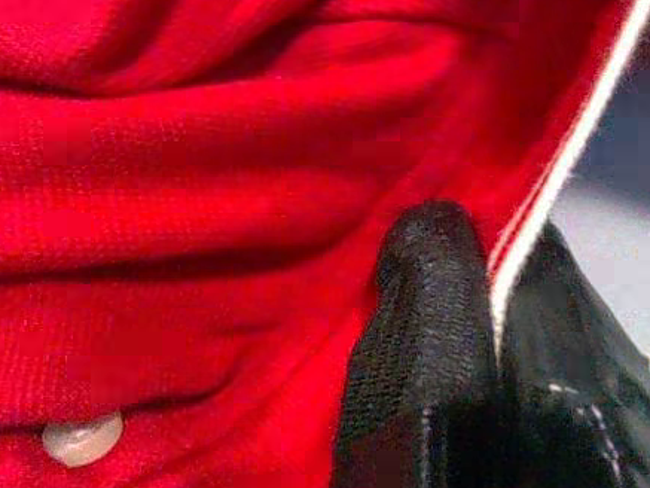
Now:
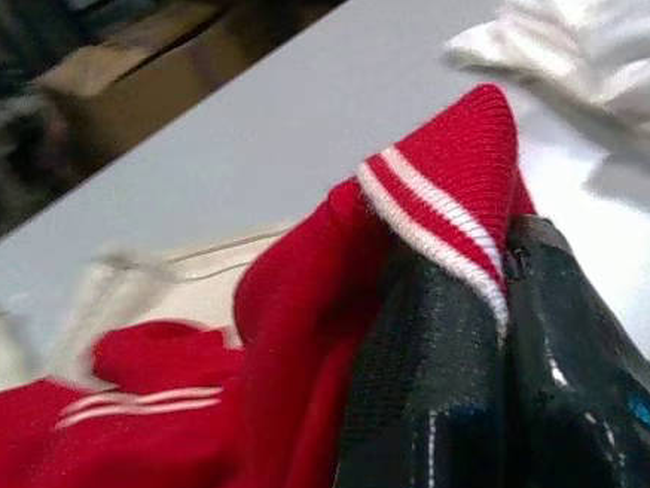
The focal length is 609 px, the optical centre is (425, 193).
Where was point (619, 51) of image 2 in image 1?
out of view
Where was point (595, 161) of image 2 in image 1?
out of view
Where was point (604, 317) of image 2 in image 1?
on the gripper
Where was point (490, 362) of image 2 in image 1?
on the gripper
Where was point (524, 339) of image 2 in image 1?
on the gripper
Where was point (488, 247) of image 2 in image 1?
moved
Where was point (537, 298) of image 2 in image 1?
on the gripper
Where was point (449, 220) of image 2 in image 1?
moved
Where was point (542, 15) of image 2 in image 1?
out of view
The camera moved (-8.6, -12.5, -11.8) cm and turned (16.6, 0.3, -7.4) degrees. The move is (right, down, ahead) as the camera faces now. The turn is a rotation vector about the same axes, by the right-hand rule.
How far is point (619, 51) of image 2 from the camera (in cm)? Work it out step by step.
Same point in image 1: out of view, so can't triangulate
Estimated depth ~ 41.1 cm
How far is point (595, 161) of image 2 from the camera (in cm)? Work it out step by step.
Same point in image 1: out of view, so can't triangulate
Estimated depth ~ 43.8 cm
